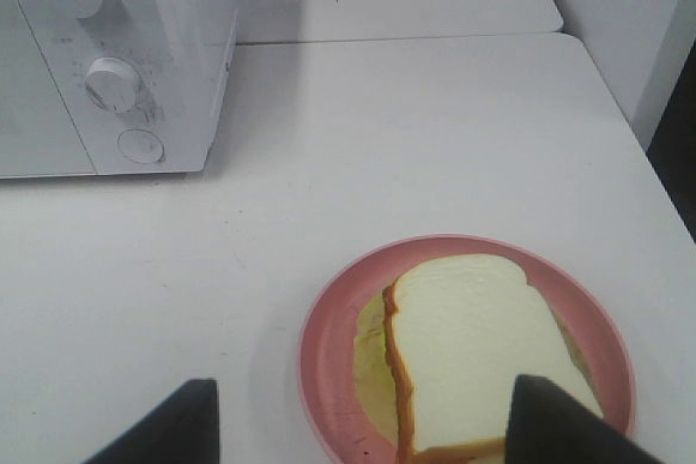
The sideways correction needed to align the end effector with the round button at (140, 146) is 17.6 cm to the left.
Of the small round control at (114, 83) and the round pink plate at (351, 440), the one the claw is nearest to is the round pink plate.
For the fingertips to be even with the round button at (140, 146), the arm must advance 40.5 cm.
